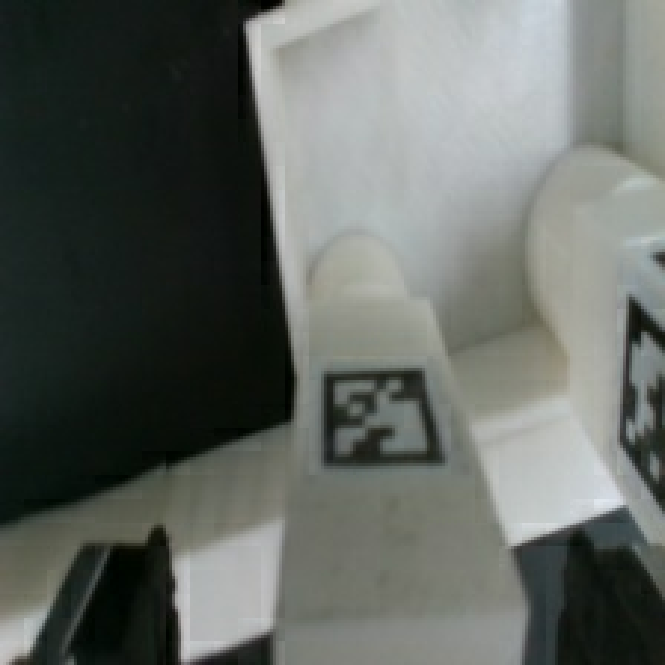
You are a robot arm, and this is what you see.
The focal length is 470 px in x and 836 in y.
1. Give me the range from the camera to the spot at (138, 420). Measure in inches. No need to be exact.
Around 6 inches.
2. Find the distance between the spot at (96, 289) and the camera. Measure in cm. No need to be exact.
It's about 14 centimeters away.
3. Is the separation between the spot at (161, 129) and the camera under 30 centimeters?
Yes
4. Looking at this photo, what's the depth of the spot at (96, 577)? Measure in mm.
Depth: 71 millimeters.
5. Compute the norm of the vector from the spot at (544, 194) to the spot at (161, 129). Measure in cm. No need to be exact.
Somewhere around 11 centimeters.
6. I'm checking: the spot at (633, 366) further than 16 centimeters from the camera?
No
